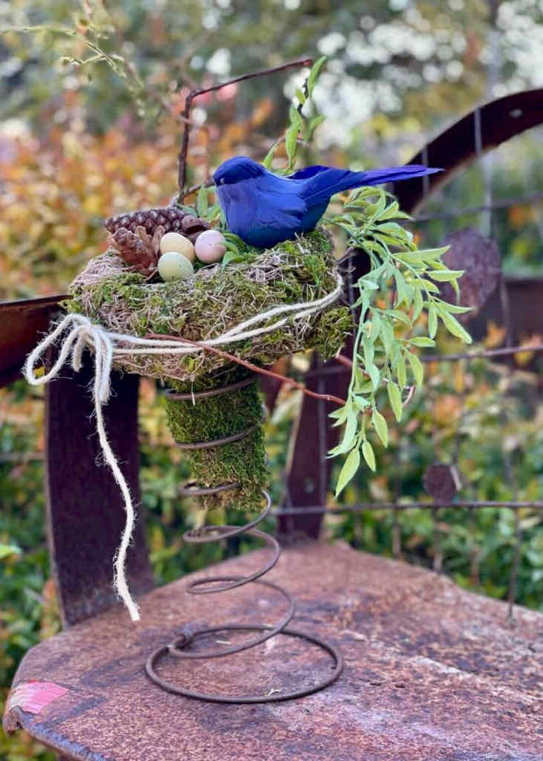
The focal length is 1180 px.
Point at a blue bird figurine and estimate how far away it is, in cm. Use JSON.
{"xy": [289, 195], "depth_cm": 52.5}
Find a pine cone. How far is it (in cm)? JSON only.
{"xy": [157, 220], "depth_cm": 54.3}
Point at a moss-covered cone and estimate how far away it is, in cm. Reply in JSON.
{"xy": [221, 426], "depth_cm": 55.5}
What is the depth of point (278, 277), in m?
0.512
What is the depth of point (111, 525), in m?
0.665
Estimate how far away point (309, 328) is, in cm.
52.2
